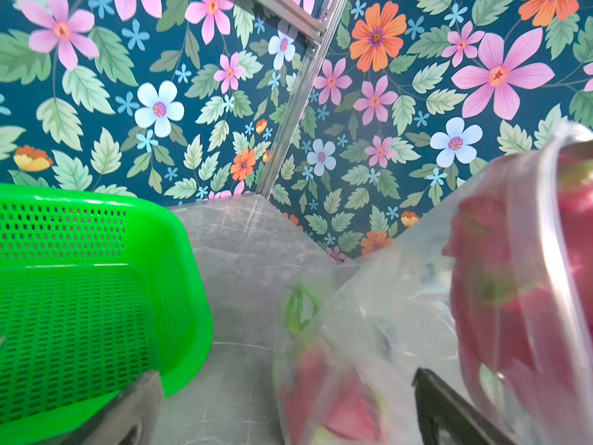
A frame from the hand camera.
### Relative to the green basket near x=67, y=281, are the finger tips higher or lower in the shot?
lower

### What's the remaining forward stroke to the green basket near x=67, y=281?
0.220 m

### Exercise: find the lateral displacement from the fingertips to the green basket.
left 0.297 m

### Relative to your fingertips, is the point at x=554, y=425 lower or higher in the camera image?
lower

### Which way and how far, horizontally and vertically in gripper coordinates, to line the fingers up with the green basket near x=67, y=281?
left 0.297 m and down 0.118 m

